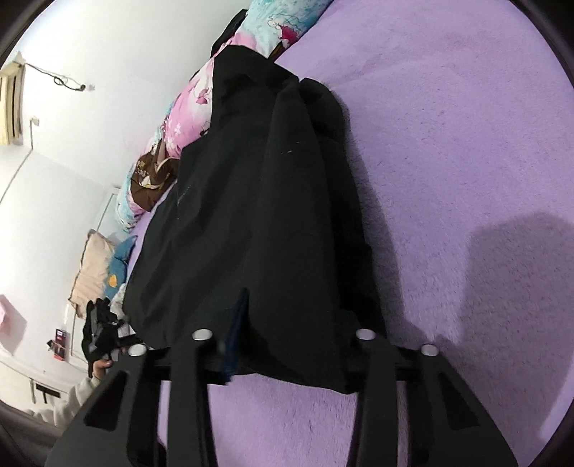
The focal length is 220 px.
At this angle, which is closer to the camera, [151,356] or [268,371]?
[151,356]

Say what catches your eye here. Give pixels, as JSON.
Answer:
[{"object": "white wall", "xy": [89, 43]}]

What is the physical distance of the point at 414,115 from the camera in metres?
0.116

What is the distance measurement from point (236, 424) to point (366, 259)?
0.572ft

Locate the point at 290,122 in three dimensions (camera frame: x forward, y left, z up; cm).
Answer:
(14.2, -0.5, 8.3)

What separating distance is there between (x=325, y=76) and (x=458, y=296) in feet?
1.001

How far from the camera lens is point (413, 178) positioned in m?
0.110

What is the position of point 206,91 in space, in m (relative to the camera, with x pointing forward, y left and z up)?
(0.591, 0.257, 0.503)

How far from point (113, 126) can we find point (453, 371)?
173.3 centimetres

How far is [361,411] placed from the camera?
4.4 centimetres

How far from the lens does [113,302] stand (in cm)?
69.1

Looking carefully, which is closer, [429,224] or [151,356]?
[151,356]

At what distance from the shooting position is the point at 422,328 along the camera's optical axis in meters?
0.083

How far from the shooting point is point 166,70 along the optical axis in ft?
2.554

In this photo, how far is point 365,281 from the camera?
0.109 metres

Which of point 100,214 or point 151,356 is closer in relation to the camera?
point 151,356

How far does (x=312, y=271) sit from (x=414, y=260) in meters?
0.052

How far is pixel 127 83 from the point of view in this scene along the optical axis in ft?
2.544
